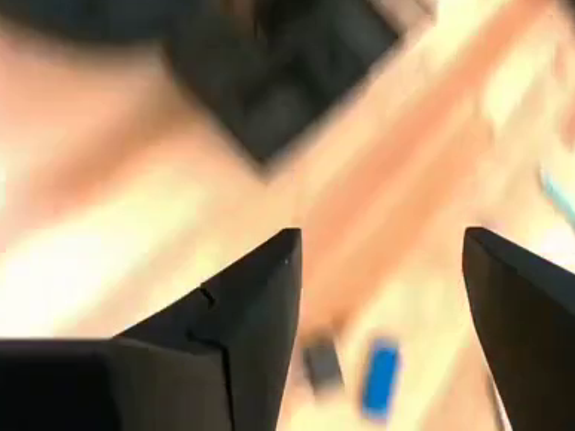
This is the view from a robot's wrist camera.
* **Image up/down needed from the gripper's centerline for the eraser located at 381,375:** Down.
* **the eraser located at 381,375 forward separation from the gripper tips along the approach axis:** 17.0 cm.
